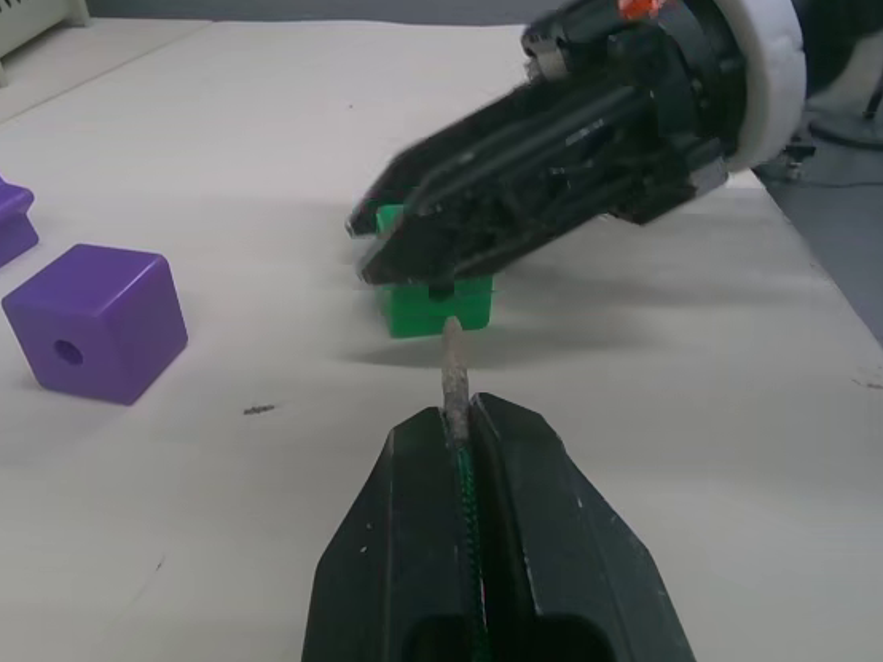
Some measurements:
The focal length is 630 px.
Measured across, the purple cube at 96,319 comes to 4.2 cm.
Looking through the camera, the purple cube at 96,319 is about 14.7 cm away.
